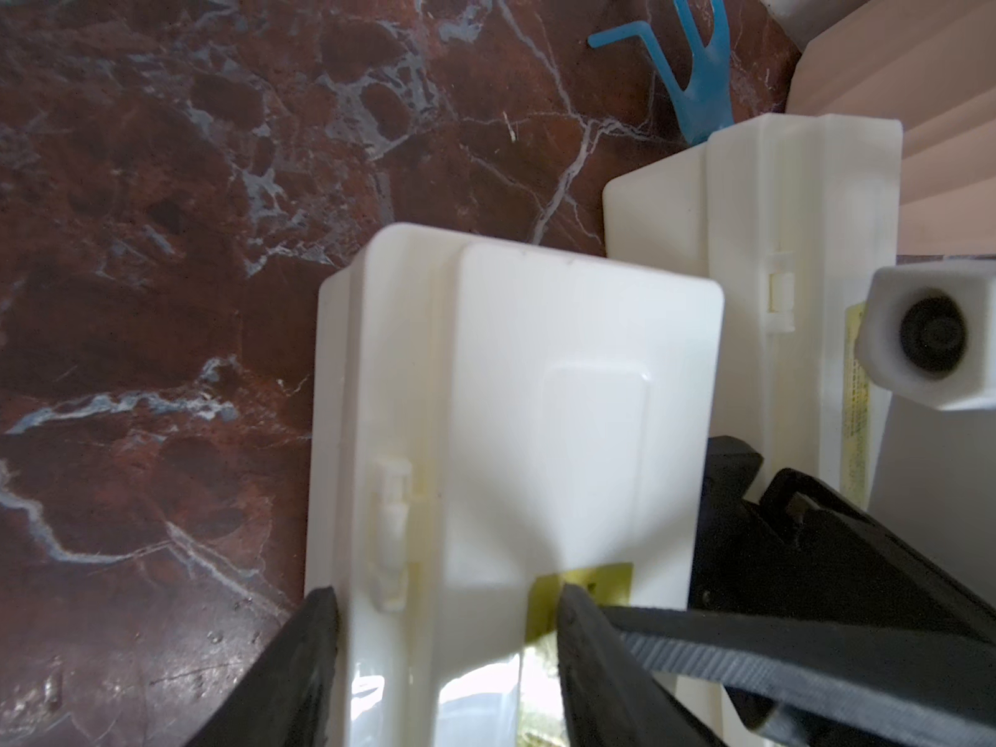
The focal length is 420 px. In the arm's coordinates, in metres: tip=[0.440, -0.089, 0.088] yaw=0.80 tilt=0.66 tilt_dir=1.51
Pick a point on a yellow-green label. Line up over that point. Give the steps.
Yellow-green label: pixel (606, 582)
Where the gripper would land: (445, 608)
Offset right in the image ≈ 0.038 m
Offset up in the image ≈ 0.002 m
Image right, in the arm's axes = (cos(yaw), sin(yaw)) = (cos(0.80), sin(0.80)) = (0.697, 0.717)
Image up, in the arm's axes = (-sin(yaw), cos(yaw)) = (-0.717, 0.697)
Move = offset right · image right + offset up · image up = 0.038 · (0.697, 0.717) + 0.002 · (-0.717, 0.697) = (0.025, 0.029) m
Target = tip + move = (0.440, -0.089) + (0.025, 0.029) = (0.465, -0.060) m
Length of the move = √(0.025² + 0.029²) = 0.038 m
Lined up before the move (within 0.02 m)? 0.038 ≥ 0.02, so no
